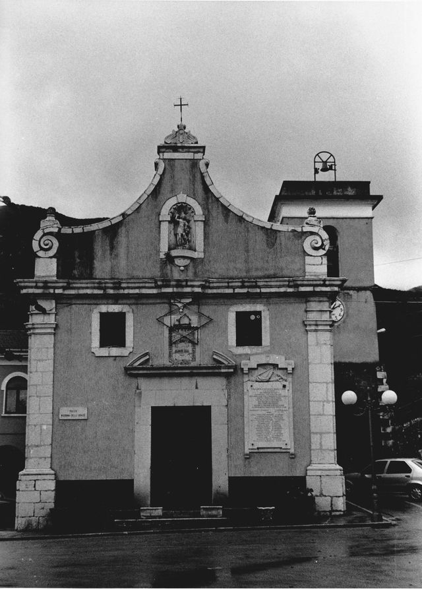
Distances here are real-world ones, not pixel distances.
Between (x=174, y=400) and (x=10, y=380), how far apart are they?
35.0 feet

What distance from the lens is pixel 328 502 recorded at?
20.8 metres

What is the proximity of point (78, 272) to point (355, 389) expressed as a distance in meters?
14.9

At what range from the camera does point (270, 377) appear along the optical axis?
21.6 meters

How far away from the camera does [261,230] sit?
22.5 meters

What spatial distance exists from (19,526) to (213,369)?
22.4 feet

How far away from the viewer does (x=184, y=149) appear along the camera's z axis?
22875mm

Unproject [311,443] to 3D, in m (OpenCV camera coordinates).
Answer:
(2.84, 4.22, 21.27)

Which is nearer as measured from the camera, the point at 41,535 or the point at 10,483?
the point at 41,535

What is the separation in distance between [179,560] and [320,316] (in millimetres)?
9789

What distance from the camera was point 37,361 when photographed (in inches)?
850

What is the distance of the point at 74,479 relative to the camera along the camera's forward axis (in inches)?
829

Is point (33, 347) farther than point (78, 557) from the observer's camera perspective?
Yes

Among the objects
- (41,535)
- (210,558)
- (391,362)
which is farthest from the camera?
(391,362)

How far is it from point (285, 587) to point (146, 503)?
401 inches

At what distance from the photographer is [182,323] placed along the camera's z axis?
861 inches

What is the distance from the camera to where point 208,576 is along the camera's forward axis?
1220 cm

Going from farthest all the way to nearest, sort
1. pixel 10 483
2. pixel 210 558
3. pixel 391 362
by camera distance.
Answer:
pixel 391 362 > pixel 10 483 > pixel 210 558

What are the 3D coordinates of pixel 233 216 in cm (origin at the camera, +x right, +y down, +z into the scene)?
(68, -233, 2253)

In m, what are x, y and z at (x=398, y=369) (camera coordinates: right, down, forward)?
(11.66, 4.63, 46.72)

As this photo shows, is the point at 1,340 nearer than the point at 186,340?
No

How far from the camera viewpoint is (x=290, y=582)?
11.7 meters

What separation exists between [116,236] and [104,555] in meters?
10.1
